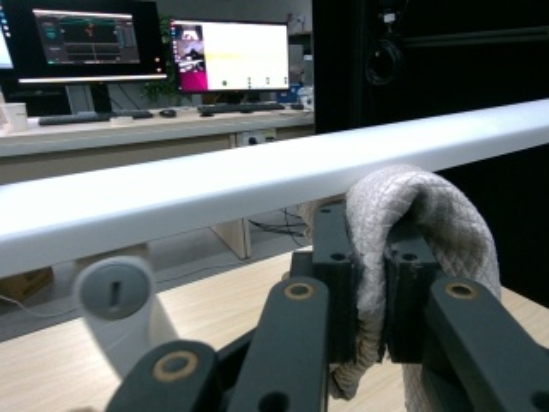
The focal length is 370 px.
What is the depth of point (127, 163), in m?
1.531
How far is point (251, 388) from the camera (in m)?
0.049
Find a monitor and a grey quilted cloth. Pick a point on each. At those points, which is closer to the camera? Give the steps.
Monitor: at (229, 54), depth ≈ 197.1 cm
Grey quilted cloth: at (400, 191), depth ≈ 9.0 cm
Comparison: 9.0 < 197.1
Closer: grey quilted cloth
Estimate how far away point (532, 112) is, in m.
0.164
